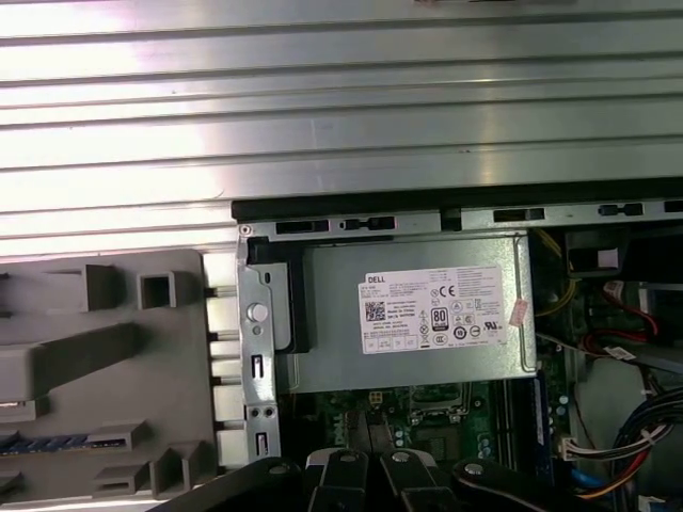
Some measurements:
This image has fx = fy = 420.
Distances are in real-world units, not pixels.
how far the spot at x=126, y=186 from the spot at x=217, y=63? 0.140 m
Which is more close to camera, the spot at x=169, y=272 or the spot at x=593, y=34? the spot at x=169, y=272
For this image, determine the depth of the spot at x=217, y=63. 0.387 m
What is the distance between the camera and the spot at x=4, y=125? 0.381 m
